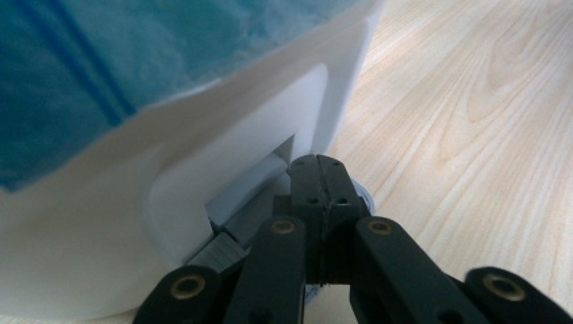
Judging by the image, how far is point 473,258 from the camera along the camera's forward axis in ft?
0.395

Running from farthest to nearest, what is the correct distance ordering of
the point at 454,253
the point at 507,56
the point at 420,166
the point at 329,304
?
the point at 507,56
the point at 420,166
the point at 454,253
the point at 329,304

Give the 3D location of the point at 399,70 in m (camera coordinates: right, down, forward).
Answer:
(0.075, -0.061, 0.195)

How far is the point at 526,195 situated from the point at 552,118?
0.233ft

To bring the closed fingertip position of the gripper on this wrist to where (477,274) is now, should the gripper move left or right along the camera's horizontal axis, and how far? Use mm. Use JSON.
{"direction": "right", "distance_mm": 26}

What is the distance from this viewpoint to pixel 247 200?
0.329 ft

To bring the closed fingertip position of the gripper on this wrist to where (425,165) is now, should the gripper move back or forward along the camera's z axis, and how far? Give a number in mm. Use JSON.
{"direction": "forward", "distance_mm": 35}

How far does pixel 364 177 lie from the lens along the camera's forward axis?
0.464ft

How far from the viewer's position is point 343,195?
8.1 centimetres

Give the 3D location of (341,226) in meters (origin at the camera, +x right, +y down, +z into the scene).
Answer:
(0.014, 0.017, 0.077)

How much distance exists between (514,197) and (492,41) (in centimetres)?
15.0

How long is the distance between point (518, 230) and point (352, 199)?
0.333 ft

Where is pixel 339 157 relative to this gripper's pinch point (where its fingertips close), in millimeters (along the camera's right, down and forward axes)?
(17, -10, 36)

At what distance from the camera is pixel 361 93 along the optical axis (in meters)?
0.179

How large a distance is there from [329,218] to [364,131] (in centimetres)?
9.5

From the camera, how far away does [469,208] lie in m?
0.135

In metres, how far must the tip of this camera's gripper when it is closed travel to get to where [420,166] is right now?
0.068

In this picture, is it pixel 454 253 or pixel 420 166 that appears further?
pixel 420 166

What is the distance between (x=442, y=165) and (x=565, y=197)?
0.059m

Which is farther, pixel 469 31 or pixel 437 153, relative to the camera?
pixel 469 31

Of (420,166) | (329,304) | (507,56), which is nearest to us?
(329,304)

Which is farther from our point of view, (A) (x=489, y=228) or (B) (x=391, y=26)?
(B) (x=391, y=26)

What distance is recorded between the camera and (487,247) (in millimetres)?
124

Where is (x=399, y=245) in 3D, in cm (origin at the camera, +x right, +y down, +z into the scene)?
(2.4, 1.7, 6.1)

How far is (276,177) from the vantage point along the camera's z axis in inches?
4.21

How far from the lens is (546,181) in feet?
0.484

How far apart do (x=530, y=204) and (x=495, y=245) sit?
0.111 ft
